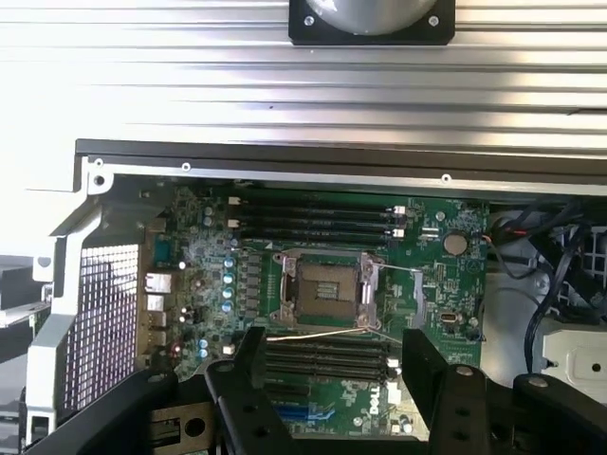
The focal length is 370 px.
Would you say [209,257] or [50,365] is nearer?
[50,365]

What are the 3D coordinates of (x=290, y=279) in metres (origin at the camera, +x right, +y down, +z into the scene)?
(-0.011, 0.044, 0.347)

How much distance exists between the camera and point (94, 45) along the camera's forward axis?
388 millimetres

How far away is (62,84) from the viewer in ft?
1.28

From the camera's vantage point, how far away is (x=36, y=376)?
208mm

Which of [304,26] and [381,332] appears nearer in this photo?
[381,332]

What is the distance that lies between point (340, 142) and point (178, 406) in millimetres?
314

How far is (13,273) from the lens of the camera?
358mm

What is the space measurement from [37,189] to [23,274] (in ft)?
0.71

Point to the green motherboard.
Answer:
(428, 265)

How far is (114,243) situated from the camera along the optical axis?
273 mm

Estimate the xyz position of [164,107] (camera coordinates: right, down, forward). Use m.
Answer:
(-0.142, -0.127, 0.380)

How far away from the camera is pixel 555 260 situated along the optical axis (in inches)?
12.69

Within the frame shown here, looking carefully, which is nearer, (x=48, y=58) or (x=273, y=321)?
(x=273, y=321)

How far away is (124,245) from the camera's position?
29.4 cm

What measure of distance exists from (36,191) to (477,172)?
243mm

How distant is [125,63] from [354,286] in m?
0.33

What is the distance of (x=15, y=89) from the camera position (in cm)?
39.3
